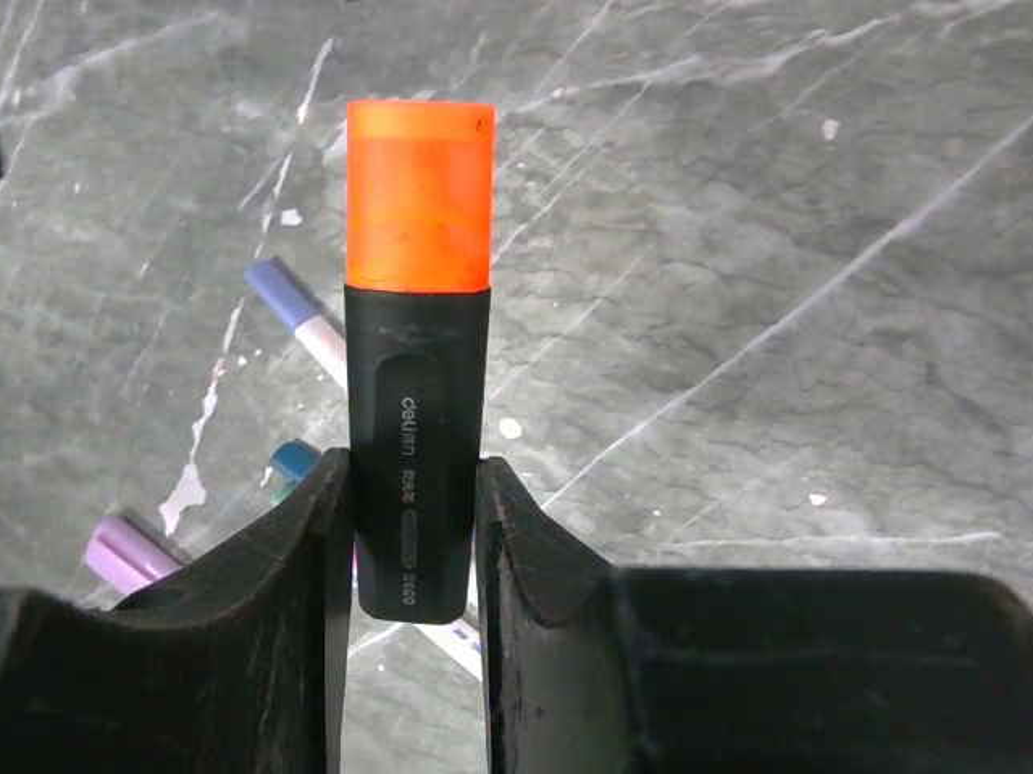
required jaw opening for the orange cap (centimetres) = 2.5
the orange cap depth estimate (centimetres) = 11.8
